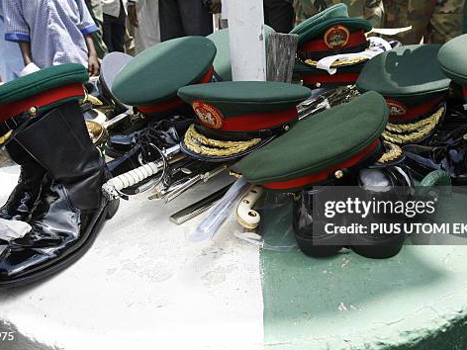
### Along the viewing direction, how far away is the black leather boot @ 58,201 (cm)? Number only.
101.8

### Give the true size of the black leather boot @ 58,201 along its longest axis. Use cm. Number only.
32.3

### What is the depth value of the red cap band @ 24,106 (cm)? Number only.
98.0

